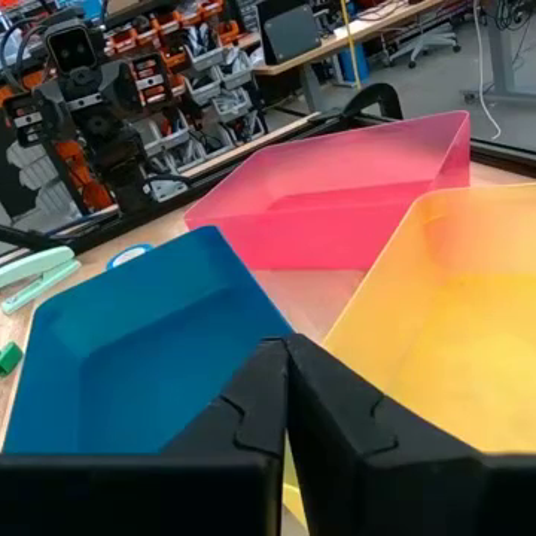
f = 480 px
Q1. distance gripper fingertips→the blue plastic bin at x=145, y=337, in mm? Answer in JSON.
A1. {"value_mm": 374}

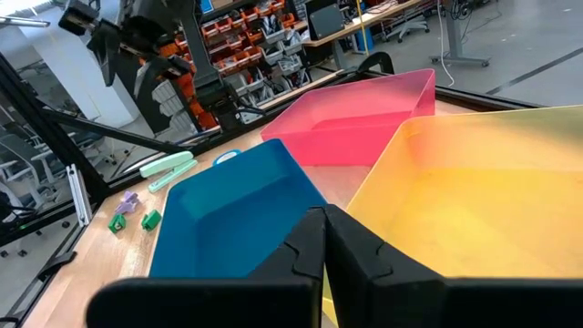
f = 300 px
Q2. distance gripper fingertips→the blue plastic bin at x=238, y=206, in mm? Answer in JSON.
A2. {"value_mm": 372}

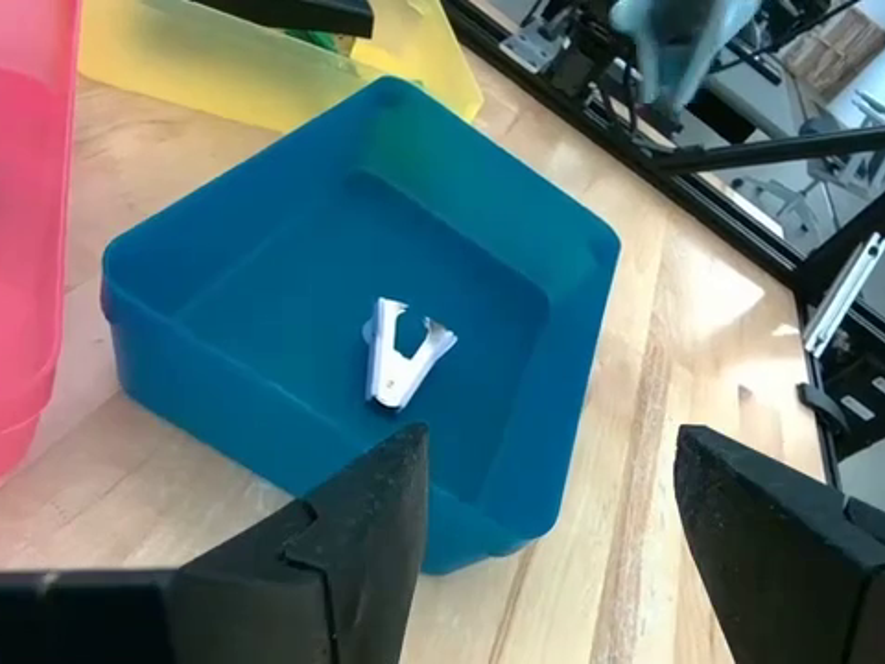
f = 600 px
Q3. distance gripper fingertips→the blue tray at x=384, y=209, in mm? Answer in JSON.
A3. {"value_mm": 316}

